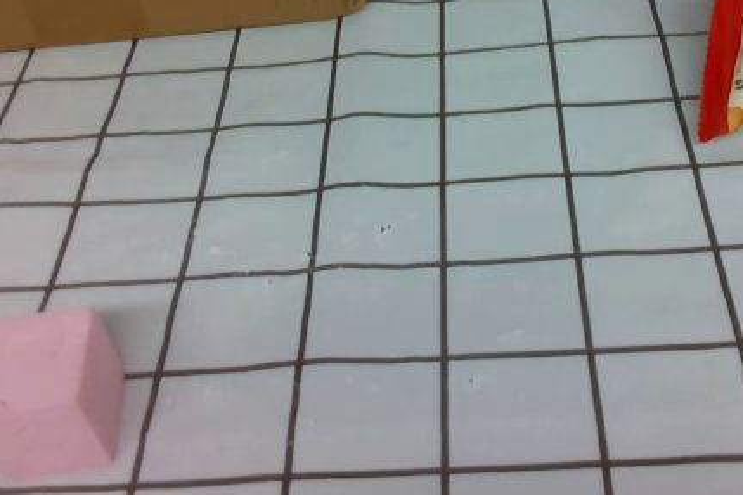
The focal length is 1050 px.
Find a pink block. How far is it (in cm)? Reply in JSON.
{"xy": [44, 407], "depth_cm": 31.4}
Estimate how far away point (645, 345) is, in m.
0.357
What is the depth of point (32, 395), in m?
0.316
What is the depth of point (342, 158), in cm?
42.8
